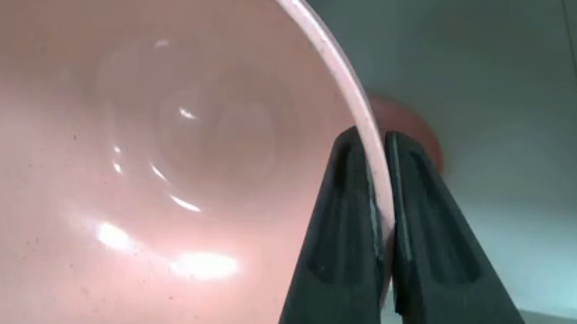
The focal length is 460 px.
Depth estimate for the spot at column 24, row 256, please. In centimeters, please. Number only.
17.0

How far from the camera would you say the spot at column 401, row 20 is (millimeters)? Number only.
569

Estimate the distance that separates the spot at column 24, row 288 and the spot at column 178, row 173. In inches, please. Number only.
2.5

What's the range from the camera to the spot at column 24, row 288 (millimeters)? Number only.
167

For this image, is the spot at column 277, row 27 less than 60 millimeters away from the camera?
nope

